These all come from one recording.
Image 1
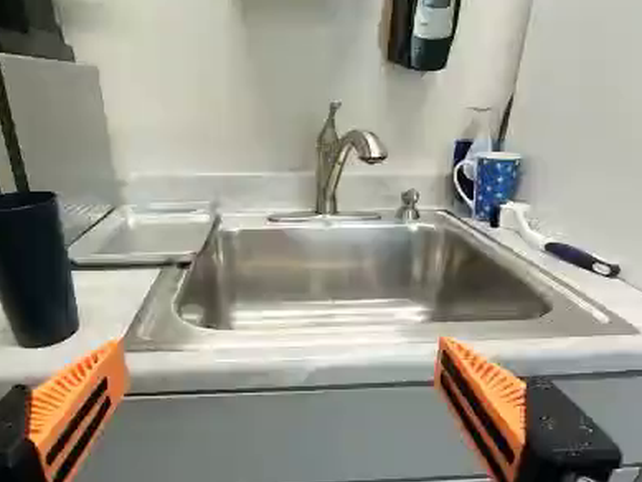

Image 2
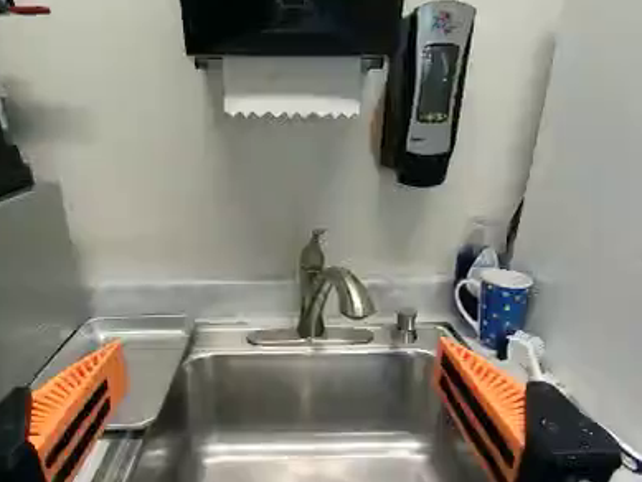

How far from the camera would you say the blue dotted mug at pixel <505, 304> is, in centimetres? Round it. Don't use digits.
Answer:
Seventy-seven centimetres
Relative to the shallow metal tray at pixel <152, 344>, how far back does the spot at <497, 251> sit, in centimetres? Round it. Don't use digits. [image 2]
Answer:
Thirteen centimetres
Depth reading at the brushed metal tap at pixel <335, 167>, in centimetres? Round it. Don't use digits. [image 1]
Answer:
Eighty-three centimetres
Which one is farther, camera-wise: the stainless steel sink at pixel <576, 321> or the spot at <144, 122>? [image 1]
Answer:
The spot at <144, 122>
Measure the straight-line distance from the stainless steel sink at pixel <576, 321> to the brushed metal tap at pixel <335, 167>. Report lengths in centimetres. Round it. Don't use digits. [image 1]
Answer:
Forty-nine centimetres
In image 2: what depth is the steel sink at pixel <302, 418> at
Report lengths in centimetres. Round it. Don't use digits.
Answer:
Seventy-nine centimetres
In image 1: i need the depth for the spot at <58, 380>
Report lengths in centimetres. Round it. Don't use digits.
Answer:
Thirteen centimetres
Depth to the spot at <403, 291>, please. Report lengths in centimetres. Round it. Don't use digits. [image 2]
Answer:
Ninety centimetres
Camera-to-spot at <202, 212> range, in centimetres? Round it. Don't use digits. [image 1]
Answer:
Ninety-two centimetres
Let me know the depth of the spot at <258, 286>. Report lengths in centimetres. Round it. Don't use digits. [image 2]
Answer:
Eighty-six centimetres
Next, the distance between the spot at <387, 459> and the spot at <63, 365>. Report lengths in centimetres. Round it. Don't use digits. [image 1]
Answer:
Forty-one centimetres
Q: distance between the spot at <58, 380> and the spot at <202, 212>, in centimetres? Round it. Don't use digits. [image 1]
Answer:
Eighty-one centimetres
